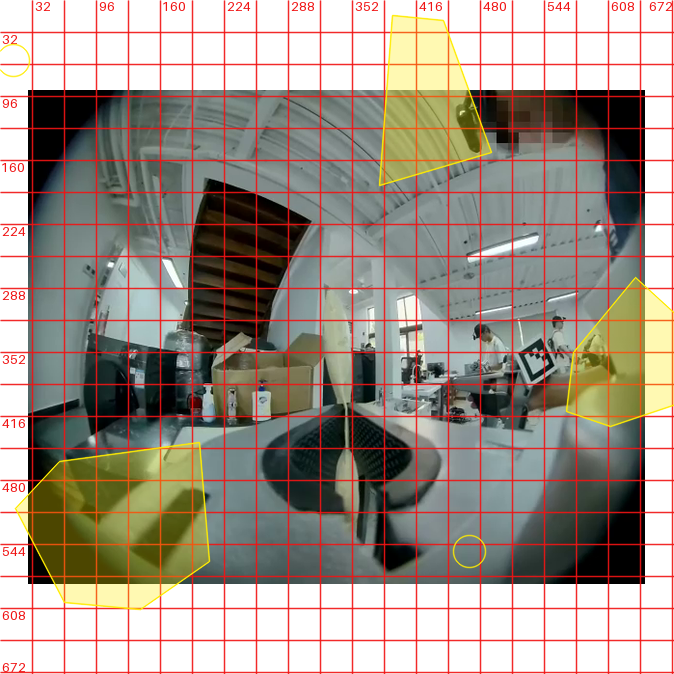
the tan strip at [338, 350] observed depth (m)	0.1
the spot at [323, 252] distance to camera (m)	1.4
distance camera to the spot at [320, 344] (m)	1.1
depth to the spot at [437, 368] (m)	4.9
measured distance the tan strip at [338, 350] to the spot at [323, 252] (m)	1.6
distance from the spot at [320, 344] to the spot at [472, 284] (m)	4.0
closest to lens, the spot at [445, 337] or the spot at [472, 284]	spot at [472, 284]
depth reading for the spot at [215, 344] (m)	2.0
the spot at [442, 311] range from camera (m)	4.3
